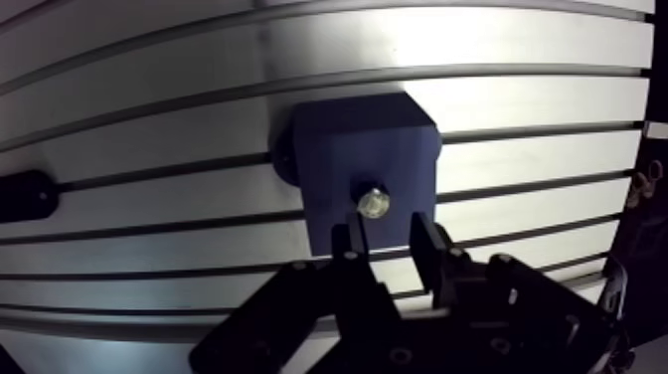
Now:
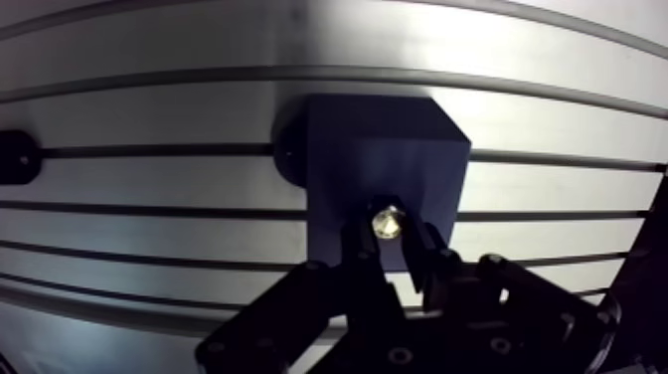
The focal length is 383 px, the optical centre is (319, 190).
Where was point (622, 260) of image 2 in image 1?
[617, 221]
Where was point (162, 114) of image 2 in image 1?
[160, 140]
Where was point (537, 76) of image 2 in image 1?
[490, 56]
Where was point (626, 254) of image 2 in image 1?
[620, 214]
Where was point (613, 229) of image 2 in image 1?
[601, 191]
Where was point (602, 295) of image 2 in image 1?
[604, 260]
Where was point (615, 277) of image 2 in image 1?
[613, 239]
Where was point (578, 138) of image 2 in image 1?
[543, 108]
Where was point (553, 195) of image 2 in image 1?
[530, 166]
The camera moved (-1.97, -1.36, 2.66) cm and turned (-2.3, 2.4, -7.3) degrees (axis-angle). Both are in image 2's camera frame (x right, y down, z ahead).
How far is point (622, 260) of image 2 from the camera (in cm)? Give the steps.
In image 1: (617, 221)
Lens distortion: too large to triangulate
Depth by eye ~ 29.4 cm
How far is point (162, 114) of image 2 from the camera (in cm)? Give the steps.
In image 1: (160, 140)
Lens distortion: too large to triangulate
Depth by eye ~ 22.7 cm
